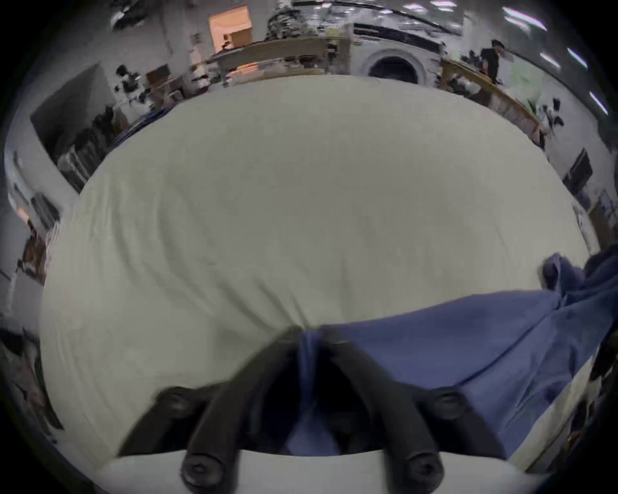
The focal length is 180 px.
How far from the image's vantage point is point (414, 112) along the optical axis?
25.6 cm

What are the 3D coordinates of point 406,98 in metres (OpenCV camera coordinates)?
(0.232, -0.357, 0.303)

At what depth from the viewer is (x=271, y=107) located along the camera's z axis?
270 mm

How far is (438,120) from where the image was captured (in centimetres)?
24.7

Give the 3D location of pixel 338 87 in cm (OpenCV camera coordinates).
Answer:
(7.0, -38.8, 32.9)

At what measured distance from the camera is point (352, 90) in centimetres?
31.6

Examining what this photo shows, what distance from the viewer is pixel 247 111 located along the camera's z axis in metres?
0.270

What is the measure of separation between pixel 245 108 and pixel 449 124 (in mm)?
408

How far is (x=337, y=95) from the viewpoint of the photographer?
29.1 cm

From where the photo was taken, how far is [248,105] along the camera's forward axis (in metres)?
0.289

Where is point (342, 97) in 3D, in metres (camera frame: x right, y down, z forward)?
(0.067, -0.305, 0.286)

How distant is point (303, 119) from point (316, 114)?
2.6cm

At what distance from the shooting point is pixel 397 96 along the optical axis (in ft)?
1.006

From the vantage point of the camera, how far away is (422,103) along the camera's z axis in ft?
0.967

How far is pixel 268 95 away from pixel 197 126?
0.177 metres
